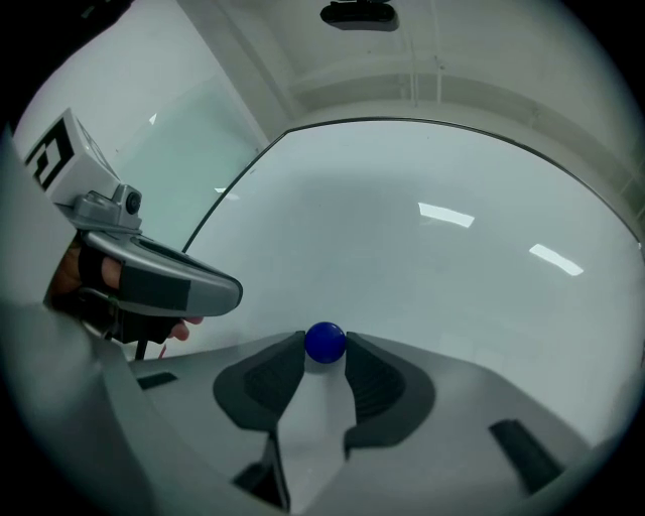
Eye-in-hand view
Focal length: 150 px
Along the camera's viewing axis, the whiteboard at 443,242 is 116 millimetres out.
Looking at pixel 192,203 and pixel 376,305, the one further back is pixel 192,203.
Relative to the camera, pixel 314,393 sits at a depth of 98 millimetres.
